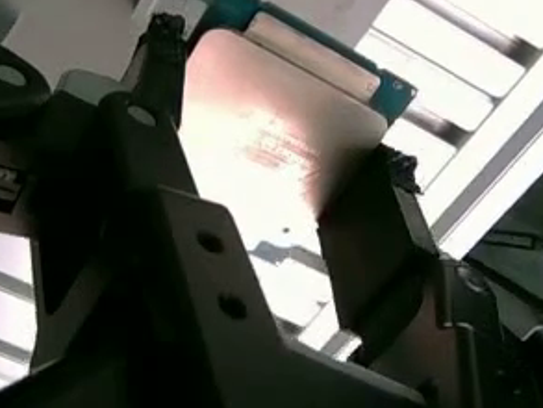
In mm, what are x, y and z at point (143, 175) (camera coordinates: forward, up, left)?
(94, 4, 17)

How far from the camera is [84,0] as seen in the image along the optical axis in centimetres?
24.7

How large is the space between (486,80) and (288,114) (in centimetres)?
16.1

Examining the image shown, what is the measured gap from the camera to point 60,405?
2.67 inches

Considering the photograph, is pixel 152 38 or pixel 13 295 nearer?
pixel 152 38

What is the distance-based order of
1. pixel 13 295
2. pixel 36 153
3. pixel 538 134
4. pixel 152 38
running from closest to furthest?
pixel 36 153
pixel 152 38
pixel 538 134
pixel 13 295

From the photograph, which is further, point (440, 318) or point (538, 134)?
point (538, 134)

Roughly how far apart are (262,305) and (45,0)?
7.81 inches

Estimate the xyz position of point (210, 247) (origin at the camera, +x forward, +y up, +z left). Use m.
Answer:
(0.088, -0.005, 0.007)

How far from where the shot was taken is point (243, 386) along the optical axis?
2.75 inches

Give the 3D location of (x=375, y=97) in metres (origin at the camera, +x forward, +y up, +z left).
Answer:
(0.145, 0.021, -0.020)

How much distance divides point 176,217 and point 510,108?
8.99 inches

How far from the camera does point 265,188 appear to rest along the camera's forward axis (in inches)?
5.98

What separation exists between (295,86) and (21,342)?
257mm

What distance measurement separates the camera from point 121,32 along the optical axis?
0.254 meters

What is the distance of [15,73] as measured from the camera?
10.6 cm

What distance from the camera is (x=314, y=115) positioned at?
0.144 metres

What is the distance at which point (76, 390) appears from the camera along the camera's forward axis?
0.230 ft

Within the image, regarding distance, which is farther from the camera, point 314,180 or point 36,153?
point 314,180

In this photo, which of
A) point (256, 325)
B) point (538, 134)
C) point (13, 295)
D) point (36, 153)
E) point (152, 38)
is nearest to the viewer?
point (256, 325)

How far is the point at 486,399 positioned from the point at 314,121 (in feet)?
0.227

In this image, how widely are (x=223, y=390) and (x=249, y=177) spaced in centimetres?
8.5

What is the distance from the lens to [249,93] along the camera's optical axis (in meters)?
0.141
